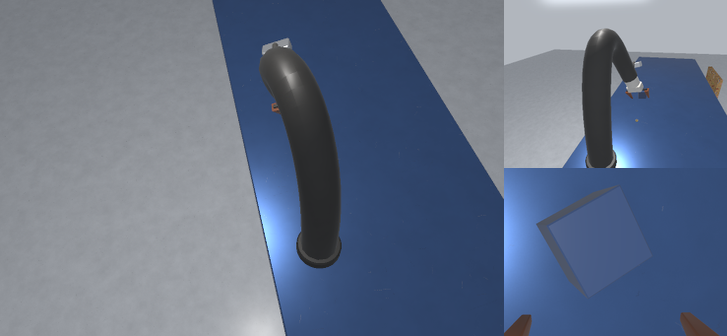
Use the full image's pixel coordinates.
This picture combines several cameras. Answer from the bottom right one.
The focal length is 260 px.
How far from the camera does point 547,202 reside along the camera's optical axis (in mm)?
143

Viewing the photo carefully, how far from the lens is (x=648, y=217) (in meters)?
0.171

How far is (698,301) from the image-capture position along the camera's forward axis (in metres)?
0.196

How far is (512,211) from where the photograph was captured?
0.136 m

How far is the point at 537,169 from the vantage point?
13.9cm

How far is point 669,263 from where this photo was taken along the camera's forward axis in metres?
0.182

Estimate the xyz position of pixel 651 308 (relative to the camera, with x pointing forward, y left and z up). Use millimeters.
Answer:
(180, -24, -38)

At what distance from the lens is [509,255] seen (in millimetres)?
138

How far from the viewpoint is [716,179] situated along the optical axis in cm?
18.9
